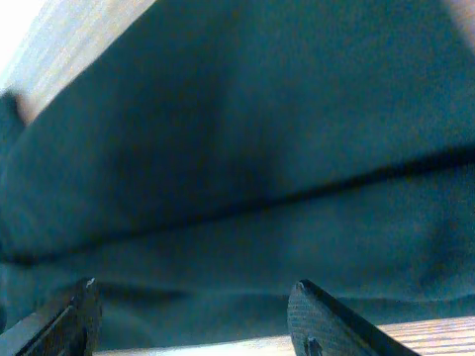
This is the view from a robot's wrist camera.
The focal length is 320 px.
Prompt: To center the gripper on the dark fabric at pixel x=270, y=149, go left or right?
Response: Right.

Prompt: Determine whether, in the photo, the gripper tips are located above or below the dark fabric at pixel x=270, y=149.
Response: Below.

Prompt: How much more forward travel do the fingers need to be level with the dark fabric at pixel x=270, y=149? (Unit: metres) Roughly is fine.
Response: 0.13 metres.

